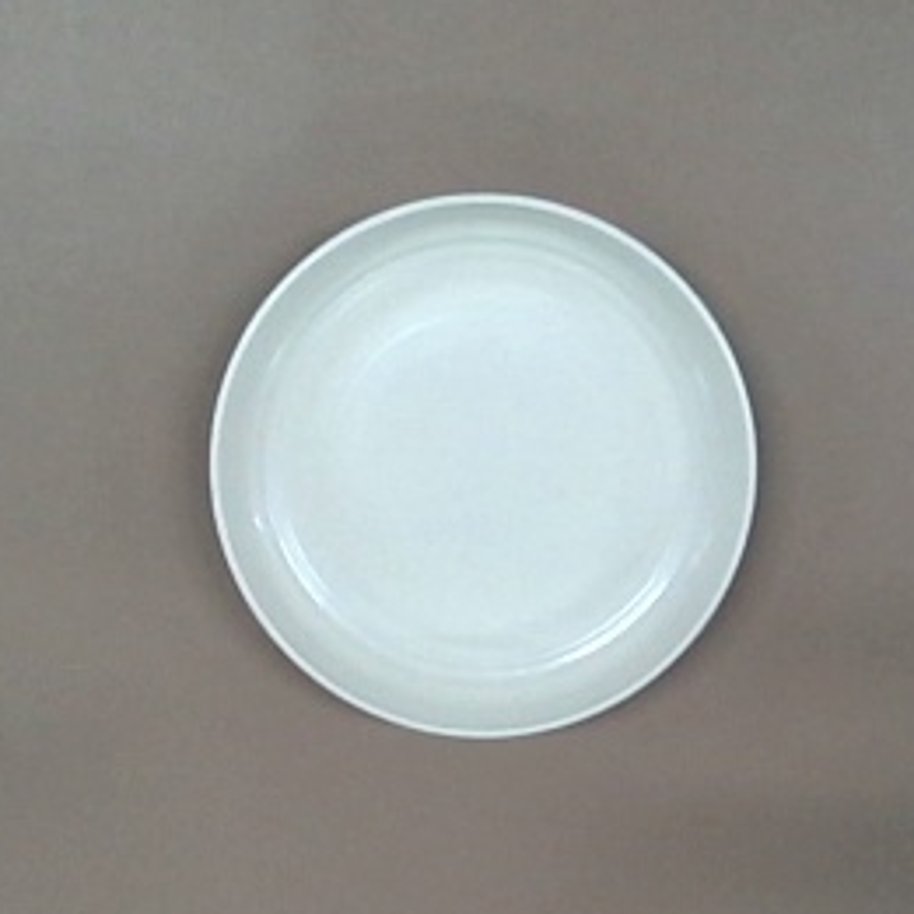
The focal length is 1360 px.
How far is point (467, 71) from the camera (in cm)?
47.8
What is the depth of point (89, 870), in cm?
56.3
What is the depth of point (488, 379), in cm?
50.3
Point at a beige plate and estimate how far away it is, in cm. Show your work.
Position in the image: (485, 467)
Endpoints: (290, 273), (676, 659)
Apparent size = sqrt((676 - 290)^2 + (659 - 273)^2) = 546 px
Physical size ≈ 19.9 cm
Distance from the camera = focal length * physical size / apparent size = 1360 * 19.9 / 546 = 49.6 cm
